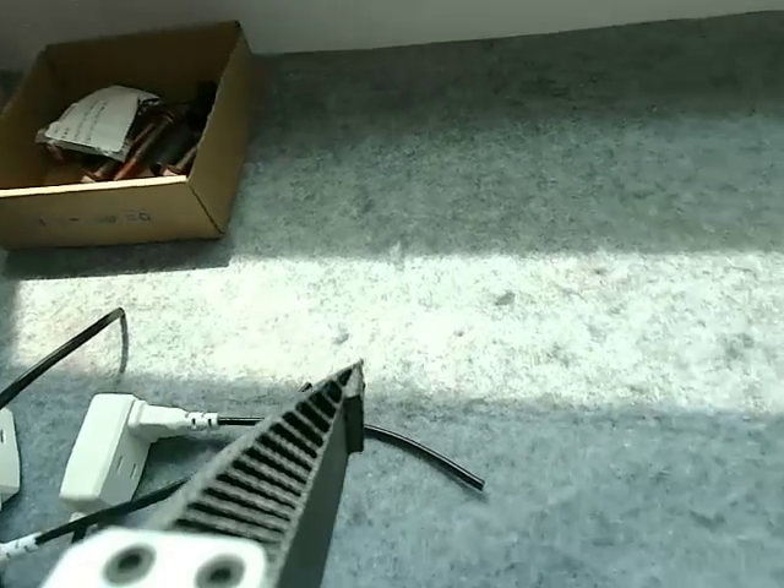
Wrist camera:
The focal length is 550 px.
Prompt: Ignore everything else; how wide is the white outlet block?
[a] 2.0 cm [b] 4.7 cm [c] 3.0 cm
Response: c

Prompt: For this image, determine the depth of the white outlet block.
[a] 11.6 cm [b] 24.1 cm [c] 49.9 cm
Response: b

